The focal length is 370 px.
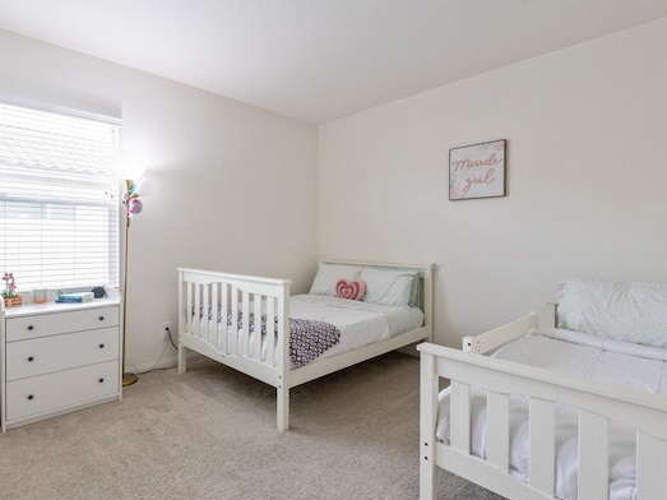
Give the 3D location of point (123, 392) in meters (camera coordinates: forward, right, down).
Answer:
(2.41, -1.41, 0.95)

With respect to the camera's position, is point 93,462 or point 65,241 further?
point 65,241

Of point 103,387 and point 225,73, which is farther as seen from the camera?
point 225,73

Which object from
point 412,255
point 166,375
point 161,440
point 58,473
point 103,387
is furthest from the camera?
point 412,255

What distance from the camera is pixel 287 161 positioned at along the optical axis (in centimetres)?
382

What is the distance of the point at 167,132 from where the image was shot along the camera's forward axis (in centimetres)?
290

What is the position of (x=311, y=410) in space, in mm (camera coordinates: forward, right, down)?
(2306, -141, 985)

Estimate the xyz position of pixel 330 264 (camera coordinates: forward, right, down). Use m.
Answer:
(3.82, -0.04, 0.15)

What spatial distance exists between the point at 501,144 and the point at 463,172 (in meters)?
0.33

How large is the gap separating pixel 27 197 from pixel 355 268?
102 inches

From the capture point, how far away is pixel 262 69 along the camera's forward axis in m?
2.73

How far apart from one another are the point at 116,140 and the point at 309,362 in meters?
2.11

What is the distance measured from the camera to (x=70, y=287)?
2.43 m

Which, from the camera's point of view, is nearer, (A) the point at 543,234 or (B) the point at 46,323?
(B) the point at 46,323

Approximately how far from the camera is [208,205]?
317cm

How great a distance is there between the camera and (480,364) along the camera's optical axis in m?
1.29

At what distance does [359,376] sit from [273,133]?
2.41 metres

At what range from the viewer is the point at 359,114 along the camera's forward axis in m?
3.75

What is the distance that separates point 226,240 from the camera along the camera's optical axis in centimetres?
331

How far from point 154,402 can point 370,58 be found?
8.87 ft

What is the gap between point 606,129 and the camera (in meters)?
2.48

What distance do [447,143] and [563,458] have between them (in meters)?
2.51

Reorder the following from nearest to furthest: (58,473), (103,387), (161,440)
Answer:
(58,473) < (161,440) < (103,387)
